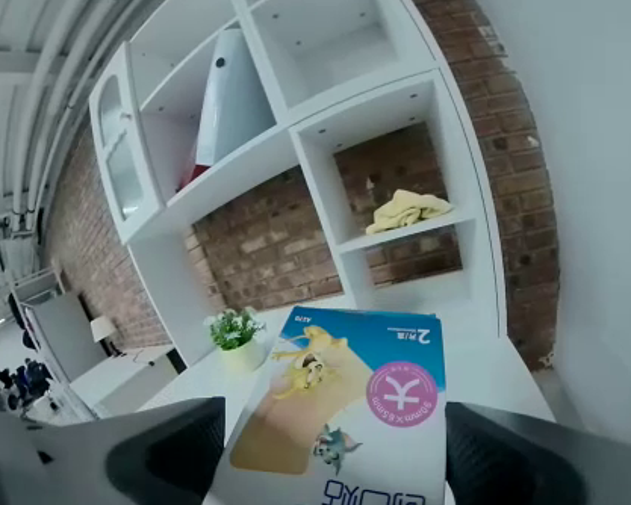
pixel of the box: (339, 475)
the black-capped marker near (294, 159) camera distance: Black-capped marker not visible
